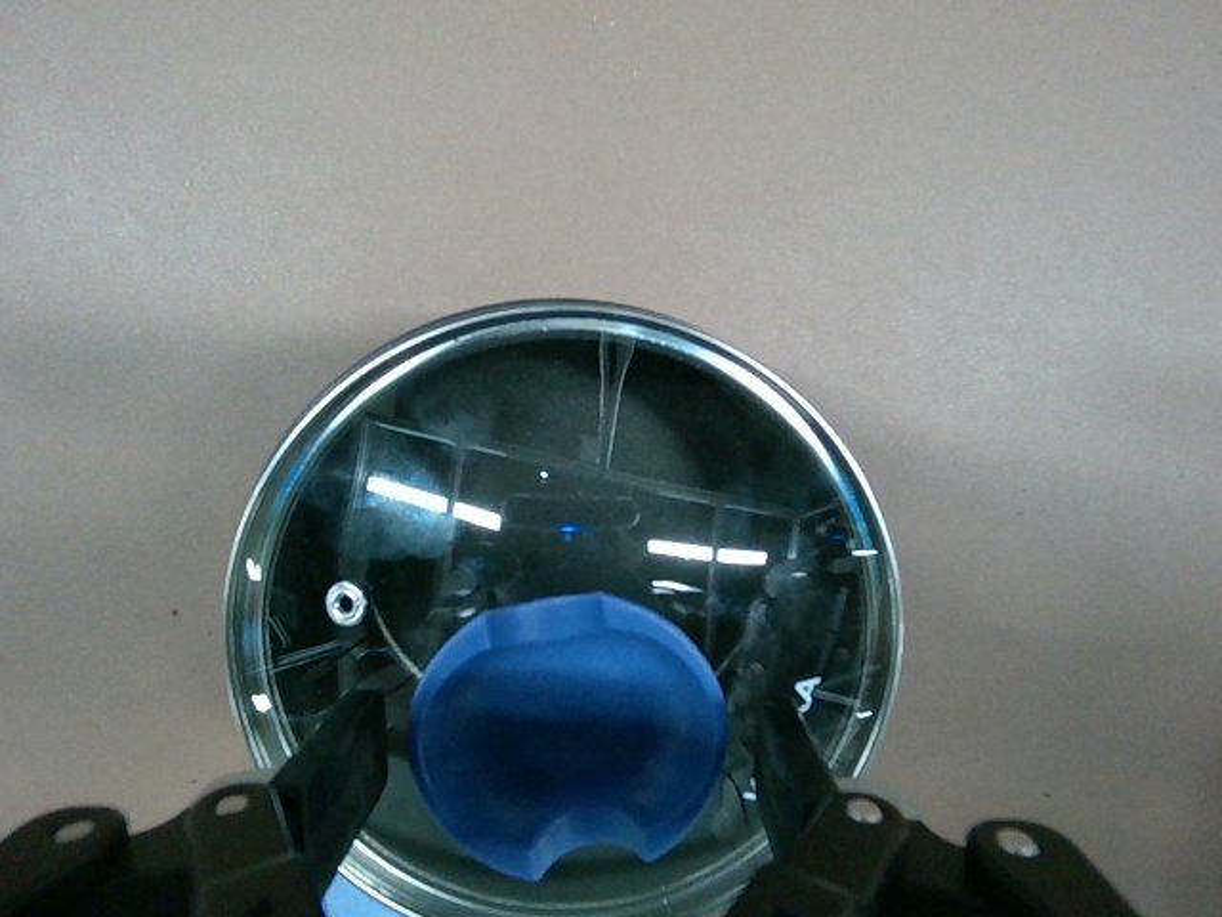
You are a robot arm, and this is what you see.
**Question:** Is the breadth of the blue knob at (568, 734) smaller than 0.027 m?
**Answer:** nope

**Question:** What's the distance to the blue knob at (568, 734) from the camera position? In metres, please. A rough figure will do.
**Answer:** around 0.14 m

